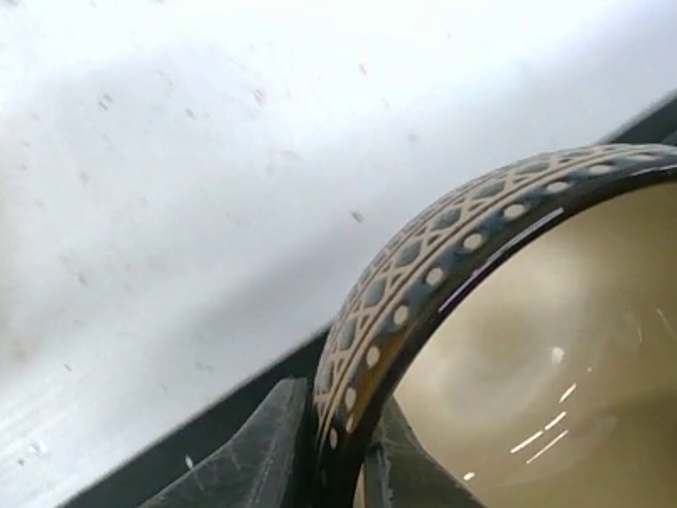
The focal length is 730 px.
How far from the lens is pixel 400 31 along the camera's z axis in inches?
14.22

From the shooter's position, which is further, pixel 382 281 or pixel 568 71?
pixel 568 71

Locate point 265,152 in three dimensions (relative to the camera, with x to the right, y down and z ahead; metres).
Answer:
(-0.031, -0.044, 0.326)

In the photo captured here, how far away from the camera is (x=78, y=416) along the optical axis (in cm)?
28.6

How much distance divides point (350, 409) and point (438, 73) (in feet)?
0.971

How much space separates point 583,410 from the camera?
171mm

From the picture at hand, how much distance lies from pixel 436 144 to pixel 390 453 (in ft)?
0.944

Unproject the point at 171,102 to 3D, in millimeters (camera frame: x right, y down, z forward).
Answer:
(-68, -61, 306)

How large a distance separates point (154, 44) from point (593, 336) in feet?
0.707

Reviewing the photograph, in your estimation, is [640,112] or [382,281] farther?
[640,112]

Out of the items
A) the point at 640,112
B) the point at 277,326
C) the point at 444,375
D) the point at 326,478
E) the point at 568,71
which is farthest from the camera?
the point at 640,112

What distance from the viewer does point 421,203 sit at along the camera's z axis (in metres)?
0.368

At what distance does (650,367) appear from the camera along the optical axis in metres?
0.165

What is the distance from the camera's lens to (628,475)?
167 mm

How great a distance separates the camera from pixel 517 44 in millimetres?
398

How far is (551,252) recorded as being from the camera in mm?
157

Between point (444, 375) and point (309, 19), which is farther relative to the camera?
point (309, 19)

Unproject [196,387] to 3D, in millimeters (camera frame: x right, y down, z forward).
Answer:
(-60, 57, 310)

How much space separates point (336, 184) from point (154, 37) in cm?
10.0

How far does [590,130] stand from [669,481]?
0.983 ft

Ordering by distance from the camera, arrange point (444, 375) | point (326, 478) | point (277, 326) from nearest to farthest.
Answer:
point (326, 478) < point (444, 375) < point (277, 326)

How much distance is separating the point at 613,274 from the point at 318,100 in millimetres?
207

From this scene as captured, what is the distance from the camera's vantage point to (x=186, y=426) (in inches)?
12.17
